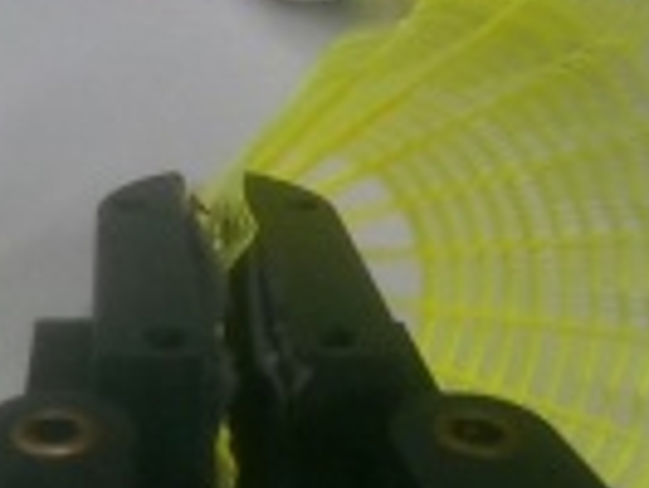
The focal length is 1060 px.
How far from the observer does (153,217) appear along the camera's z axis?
0.106 m

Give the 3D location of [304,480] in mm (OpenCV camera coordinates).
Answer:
(-2, 17, 78)

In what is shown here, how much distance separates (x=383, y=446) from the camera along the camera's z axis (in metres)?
0.075

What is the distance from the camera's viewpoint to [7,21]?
0.194m

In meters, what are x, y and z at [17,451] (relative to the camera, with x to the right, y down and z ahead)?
(-0.020, 0.014, 0.069)

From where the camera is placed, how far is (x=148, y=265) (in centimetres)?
9.3

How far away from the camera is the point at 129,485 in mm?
66

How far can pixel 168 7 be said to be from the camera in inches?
8.37

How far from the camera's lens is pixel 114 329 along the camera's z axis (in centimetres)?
8.3

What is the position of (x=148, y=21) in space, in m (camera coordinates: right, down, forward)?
(-0.035, -0.044, 0.208)

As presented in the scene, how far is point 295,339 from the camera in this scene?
0.269 ft

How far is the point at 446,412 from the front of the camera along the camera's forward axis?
0.254 feet
